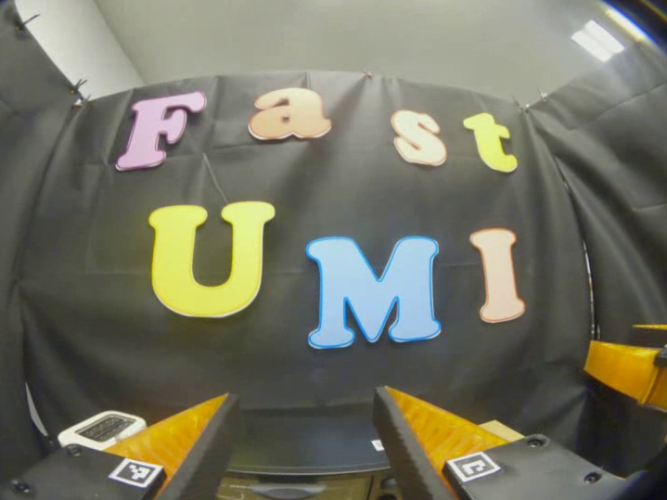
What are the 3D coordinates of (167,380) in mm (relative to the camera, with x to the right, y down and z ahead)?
(-437, 399, 632)

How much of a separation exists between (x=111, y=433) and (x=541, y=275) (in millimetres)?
1311

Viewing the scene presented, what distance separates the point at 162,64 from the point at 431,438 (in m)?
3.062

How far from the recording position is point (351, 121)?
90.9cm

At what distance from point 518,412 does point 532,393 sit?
87mm

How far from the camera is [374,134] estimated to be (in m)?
0.904

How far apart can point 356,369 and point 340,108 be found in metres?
0.935

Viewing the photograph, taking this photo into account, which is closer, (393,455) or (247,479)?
(393,455)

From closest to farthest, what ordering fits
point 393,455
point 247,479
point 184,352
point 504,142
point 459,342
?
point 393,455, point 247,479, point 184,352, point 459,342, point 504,142

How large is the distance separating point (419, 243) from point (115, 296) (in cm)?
87.2

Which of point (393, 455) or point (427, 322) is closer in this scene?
point (393, 455)

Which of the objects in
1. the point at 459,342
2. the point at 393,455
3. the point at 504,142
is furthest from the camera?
the point at 504,142

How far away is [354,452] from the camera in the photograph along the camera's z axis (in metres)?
0.401

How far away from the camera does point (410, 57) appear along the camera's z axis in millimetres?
1962

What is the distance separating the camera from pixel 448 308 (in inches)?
30.91

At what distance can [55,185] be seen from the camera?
0.654 metres

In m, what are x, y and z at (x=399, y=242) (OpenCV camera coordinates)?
(0.183, -0.024, 0.810)

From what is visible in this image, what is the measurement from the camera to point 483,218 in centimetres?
87.3

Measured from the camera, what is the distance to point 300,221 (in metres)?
0.797

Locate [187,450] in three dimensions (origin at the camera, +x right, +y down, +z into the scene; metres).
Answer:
(-0.051, 0.084, 0.076)

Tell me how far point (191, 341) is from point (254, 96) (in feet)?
3.069

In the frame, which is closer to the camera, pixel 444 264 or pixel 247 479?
pixel 247 479

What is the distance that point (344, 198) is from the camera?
2.734 ft
